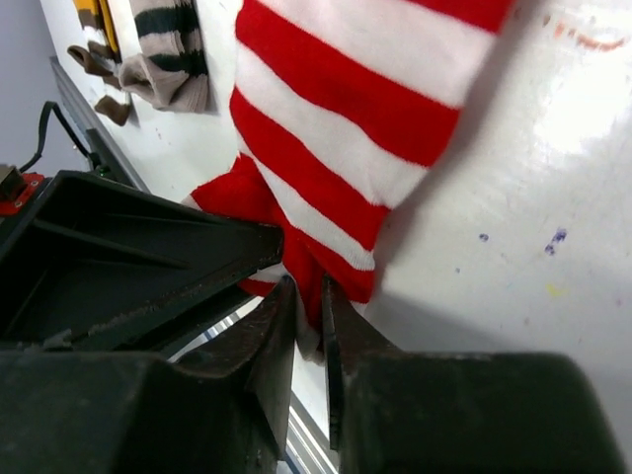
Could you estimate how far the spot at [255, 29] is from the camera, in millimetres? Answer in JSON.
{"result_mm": 109}
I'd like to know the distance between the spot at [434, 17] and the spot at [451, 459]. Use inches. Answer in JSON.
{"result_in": 3.0}
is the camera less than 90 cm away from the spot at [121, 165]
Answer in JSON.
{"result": true}
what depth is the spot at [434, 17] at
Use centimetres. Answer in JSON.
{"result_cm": 7.5}
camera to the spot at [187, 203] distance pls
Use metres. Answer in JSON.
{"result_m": 0.159}
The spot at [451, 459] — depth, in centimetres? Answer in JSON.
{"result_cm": 2.9}
